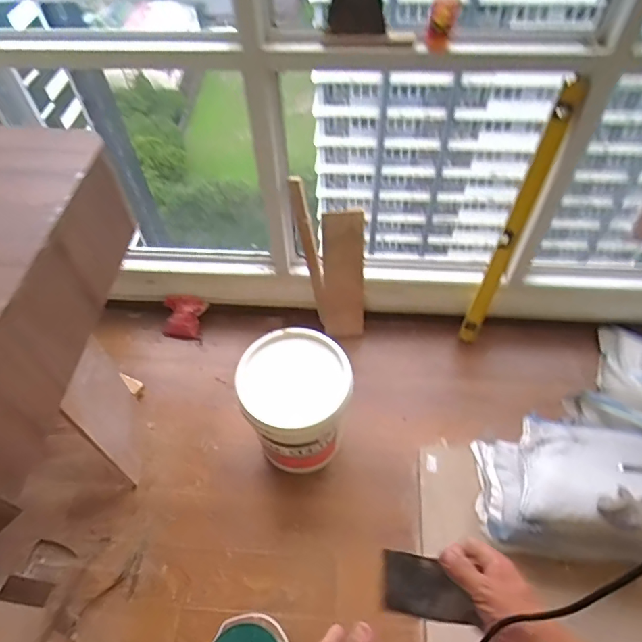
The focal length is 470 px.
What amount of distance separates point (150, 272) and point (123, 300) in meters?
0.168

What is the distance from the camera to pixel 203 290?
167.8cm

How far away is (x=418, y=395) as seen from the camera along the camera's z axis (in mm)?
1596

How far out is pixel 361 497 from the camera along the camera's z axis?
140.1cm

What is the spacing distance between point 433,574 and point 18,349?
756 millimetres

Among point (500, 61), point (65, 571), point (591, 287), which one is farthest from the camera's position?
point (591, 287)

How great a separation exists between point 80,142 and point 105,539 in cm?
106.1

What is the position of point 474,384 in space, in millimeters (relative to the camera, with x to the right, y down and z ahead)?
(531, 219, 1640)

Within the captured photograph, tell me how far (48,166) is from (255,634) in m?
1.103

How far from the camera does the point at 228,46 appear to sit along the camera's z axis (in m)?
1.062

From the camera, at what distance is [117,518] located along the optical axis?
4.477 ft

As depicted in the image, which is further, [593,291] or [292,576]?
[593,291]

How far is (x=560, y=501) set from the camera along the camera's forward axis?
1.183 m

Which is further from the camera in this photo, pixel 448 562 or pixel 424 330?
pixel 424 330

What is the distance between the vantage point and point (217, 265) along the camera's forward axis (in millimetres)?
1635

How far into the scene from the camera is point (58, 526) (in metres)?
1.340

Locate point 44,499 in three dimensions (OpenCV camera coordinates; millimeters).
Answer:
(-790, 510, 1350)

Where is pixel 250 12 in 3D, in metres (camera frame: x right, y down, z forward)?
(-0.150, -0.656, 1.005)

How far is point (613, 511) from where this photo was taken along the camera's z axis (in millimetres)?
1105

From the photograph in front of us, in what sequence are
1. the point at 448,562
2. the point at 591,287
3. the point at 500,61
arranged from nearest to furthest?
the point at 448,562 < the point at 500,61 < the point at 591,287

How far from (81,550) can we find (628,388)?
5.476 ft

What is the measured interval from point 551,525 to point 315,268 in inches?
38.98

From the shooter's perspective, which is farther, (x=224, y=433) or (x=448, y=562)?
(x=224, y=433)
